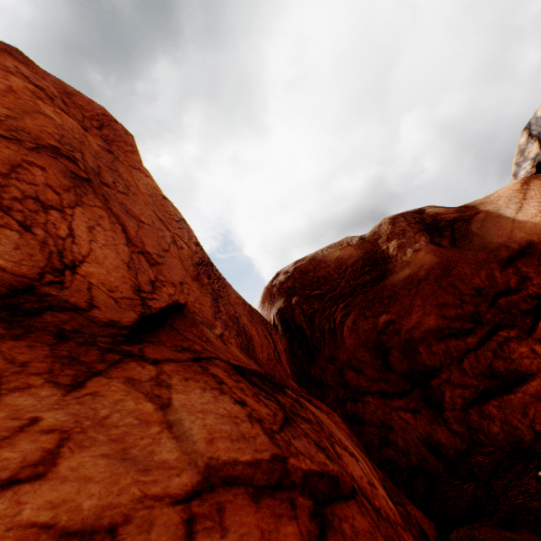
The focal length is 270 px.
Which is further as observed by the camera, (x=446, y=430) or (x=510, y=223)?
(x=510, y=223)

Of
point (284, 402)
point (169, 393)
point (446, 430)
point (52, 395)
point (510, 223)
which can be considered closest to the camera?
point (52, 395)

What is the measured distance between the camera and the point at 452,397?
867cm

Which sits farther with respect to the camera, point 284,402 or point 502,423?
point 502,423

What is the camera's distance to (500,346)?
839 cm

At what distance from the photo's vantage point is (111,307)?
4172 millimetres

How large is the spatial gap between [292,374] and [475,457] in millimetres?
6012

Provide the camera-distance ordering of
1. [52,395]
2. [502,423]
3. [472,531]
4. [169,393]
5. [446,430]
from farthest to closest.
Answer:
[446,430]
[502,423]
[472,531]
[169,393]
[52,395]

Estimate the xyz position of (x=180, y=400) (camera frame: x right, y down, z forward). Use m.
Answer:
(-0.92, 1.32, 2.76)

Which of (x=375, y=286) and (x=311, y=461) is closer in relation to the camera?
(x=311, y=461)

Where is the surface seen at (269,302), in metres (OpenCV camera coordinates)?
(-0.07, 1.73, 14.78)

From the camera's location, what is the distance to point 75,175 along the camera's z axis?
5309mm

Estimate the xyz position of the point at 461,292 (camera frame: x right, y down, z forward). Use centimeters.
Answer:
(673, 76, 955)

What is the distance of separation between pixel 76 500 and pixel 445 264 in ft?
39.6

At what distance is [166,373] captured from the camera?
3125 mm

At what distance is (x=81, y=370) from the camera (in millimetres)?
2604

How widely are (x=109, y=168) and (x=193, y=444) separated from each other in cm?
758

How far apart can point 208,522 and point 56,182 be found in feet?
18.2

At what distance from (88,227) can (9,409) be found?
11.8 ft

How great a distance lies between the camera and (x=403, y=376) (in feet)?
31.3

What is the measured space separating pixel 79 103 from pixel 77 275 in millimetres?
6947

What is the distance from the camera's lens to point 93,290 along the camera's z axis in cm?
409

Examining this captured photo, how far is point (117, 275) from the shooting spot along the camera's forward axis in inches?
190
